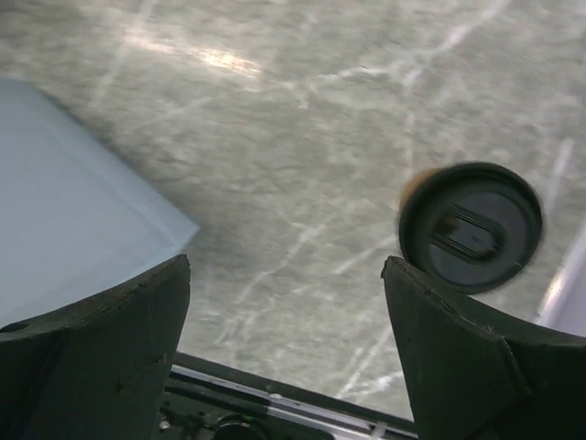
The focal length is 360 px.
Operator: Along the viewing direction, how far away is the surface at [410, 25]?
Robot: I'd say 28.5cm.
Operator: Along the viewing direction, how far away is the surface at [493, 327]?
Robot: I'd say 7.5cm.
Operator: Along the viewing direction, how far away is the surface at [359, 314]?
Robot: I'd say 35.5cm.
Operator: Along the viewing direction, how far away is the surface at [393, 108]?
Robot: I'd say 30.3cm.
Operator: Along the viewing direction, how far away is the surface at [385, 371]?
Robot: I'd say 36.8cm.
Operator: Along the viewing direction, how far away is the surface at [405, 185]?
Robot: I'd say 31.8cm.
